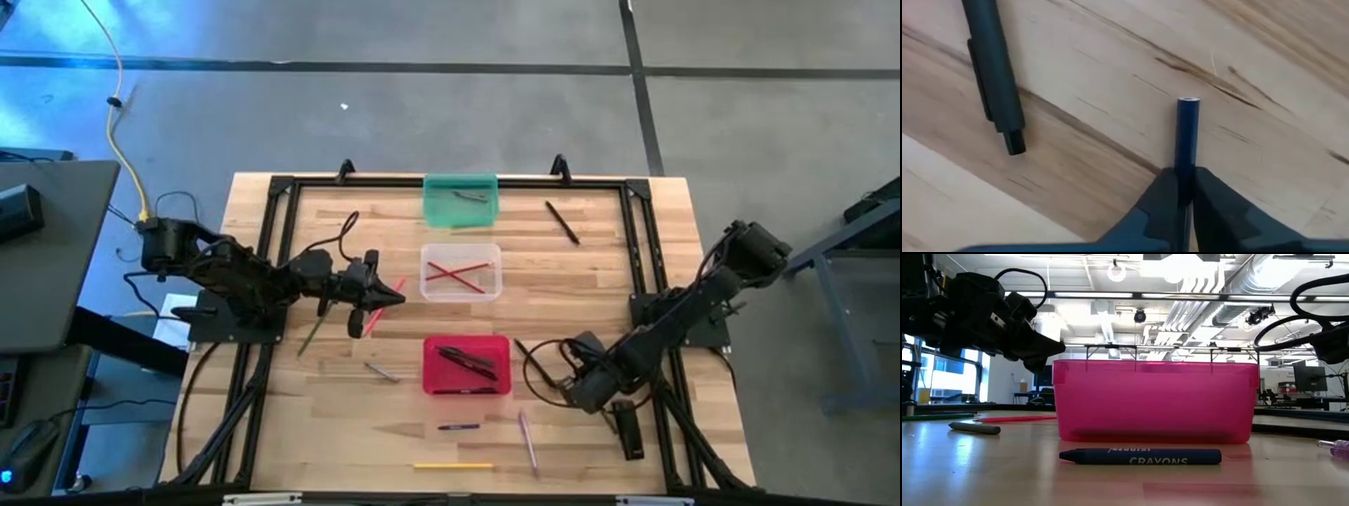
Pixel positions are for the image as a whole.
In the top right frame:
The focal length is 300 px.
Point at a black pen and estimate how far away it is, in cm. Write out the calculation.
Location: (988, 51)
Edges: (972, 62), (1007, 53)
Size in the image = sqrt((1007 - 972)^2 + (62 - 53)^2) = 36 px
Real size: about 1.2 cm
Distance from the camera = focal length * real size / size in the image = 300 * 1.2 / 36 = 10.0 cm
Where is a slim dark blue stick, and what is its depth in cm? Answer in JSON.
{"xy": [1187, 139], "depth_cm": 9.8}
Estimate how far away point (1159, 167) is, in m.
0.10
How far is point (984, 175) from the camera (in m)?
0.11
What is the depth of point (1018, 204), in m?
0.12
